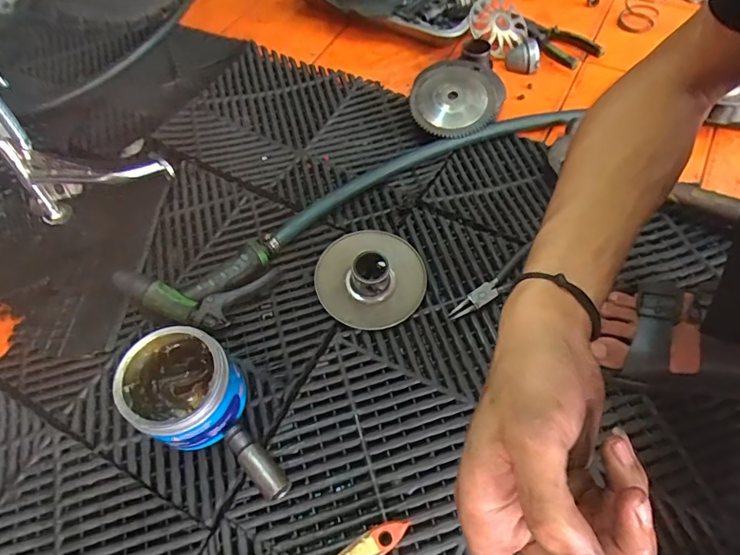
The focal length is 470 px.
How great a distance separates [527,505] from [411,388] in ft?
1.010

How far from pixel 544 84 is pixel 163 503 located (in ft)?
2.384

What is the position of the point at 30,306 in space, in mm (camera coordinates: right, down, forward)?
(-407, 35, 568)

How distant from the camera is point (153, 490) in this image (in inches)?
17.86

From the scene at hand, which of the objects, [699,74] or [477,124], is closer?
[699,74]

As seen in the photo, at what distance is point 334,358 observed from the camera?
1.688 feet

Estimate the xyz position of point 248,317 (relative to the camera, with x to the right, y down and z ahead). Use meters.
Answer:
(-0.140, 0.046, 0.547)

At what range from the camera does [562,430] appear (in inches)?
7.62

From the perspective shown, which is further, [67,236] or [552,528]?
[67,236]

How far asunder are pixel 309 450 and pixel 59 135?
1.970 feet

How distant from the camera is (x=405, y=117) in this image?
0.696 meters

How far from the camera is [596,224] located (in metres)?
0.286

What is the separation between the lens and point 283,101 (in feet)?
2.395

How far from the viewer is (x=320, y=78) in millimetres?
744

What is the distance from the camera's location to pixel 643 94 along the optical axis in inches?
13.06

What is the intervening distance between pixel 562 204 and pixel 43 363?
21.78 inches

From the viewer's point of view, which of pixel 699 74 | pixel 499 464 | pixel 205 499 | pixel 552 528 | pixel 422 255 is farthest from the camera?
pixel 422 255

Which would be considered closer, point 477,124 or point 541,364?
point 541,364

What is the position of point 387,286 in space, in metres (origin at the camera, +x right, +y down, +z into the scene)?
(0.020, 0.011, 0.543)

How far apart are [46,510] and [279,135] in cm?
52.9

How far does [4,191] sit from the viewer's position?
647mm

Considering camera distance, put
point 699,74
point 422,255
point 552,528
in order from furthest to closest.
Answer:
point 422,255 > point 699,74 > point 552,528

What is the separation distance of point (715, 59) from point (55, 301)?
67.9 centimetres
